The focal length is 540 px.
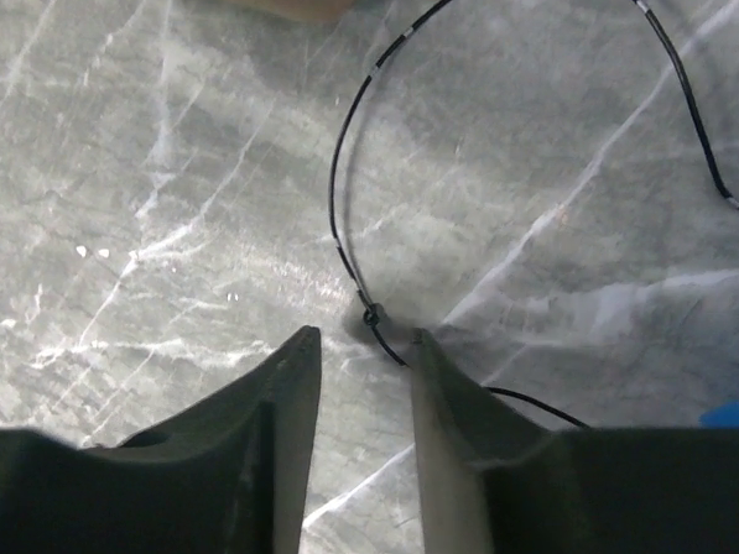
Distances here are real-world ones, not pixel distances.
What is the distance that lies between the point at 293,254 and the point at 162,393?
79 mm

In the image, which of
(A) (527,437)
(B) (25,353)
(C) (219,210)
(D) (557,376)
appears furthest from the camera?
(B) (25,353)

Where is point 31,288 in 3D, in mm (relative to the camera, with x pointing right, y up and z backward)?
(-131, -4, -210)

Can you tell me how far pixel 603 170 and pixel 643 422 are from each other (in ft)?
0.214

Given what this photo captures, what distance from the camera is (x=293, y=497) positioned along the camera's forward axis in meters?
0.102

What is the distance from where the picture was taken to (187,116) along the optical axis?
166mm

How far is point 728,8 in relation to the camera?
0.110 meters

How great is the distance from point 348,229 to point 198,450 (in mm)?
96

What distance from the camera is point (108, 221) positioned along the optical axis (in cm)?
18.8

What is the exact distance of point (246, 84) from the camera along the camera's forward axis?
15.6cm

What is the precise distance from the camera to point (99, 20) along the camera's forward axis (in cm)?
17.0

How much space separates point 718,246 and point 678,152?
0.077 ft

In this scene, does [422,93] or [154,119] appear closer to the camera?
[422,93]

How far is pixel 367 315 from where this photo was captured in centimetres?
15.7

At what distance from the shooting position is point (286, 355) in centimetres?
11.9

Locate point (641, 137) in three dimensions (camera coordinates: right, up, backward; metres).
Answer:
(0.063, 0.032, -0.122)

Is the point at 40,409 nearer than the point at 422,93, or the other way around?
the point at 422,93

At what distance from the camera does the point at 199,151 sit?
0.548 feet

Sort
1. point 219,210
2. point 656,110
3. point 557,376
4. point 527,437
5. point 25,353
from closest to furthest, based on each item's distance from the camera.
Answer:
point 527,437 < point 656,110 < point 557,376 < point 219,210 < point 25,353

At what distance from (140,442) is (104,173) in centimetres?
13.8

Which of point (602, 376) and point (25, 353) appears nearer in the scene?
point (602, 376)

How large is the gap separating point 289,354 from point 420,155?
6.3 centimetres

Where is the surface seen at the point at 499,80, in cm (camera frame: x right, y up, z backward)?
(3.2, 4.8, -13.0)
